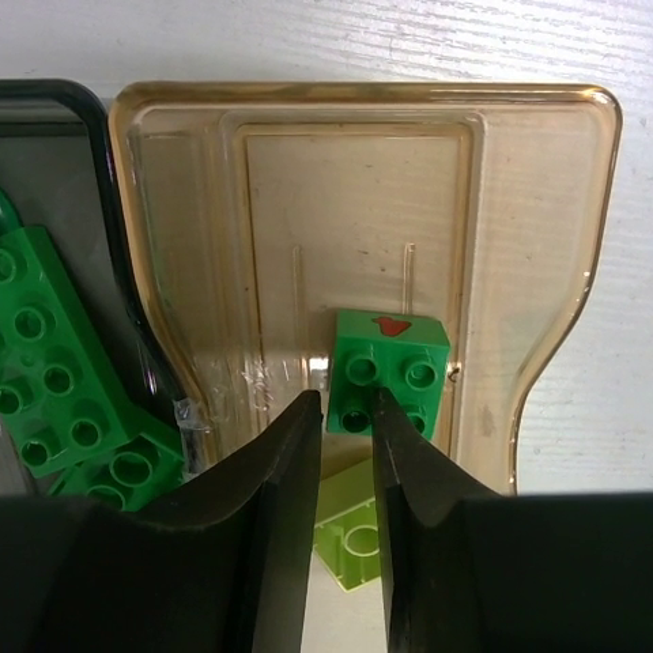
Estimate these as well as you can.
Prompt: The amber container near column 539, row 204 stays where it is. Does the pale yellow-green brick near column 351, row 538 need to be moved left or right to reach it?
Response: Right.

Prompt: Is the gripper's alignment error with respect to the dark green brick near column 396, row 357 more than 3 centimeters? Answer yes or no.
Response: No.

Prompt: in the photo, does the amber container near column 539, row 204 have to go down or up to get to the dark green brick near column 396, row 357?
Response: Down.

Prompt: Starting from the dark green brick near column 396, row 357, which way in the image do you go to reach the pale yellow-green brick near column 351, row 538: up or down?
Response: Down.

